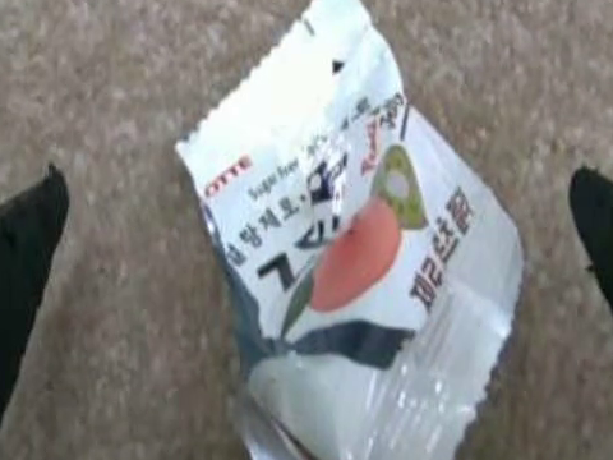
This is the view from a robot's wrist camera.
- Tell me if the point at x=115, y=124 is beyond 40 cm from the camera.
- no
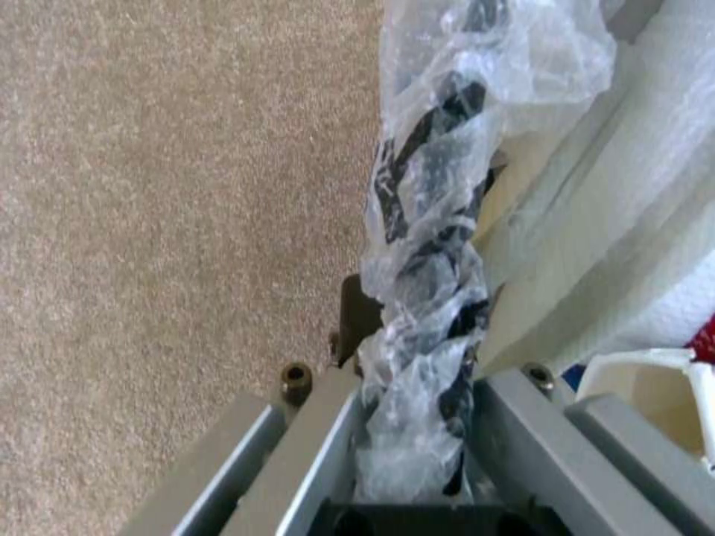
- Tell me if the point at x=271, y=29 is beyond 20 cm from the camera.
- yes
